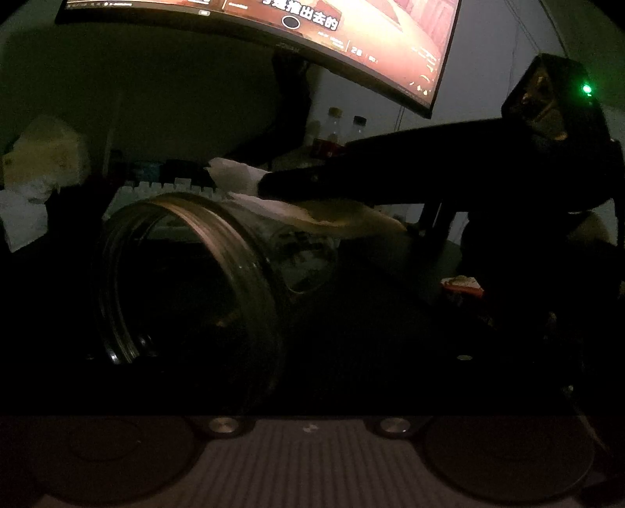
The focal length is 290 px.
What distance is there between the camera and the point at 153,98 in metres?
0.443

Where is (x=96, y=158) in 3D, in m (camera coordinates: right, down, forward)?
(-0.416, -0.229, 0.429)

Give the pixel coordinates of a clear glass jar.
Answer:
[203, 274]

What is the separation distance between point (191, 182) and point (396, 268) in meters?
0.362

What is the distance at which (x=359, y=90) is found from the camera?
62.7 centimetres

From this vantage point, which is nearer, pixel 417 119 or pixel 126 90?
pixel 126 90

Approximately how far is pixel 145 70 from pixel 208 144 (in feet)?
0.721

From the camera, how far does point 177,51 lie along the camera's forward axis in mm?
411

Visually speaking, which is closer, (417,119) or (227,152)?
(227,152)

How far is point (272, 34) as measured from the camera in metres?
0.273

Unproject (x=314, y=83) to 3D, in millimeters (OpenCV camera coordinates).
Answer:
(10, -446, 578)

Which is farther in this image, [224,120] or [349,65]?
[224,120]

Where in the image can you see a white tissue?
[234, 176]

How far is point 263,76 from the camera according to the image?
0.509m

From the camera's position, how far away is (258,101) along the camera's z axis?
533 mm

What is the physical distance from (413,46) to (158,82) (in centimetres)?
48.2

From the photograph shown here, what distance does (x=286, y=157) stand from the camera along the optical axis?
0.620 metres

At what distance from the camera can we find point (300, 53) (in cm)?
30.9

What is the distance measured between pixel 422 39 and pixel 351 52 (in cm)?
18.5
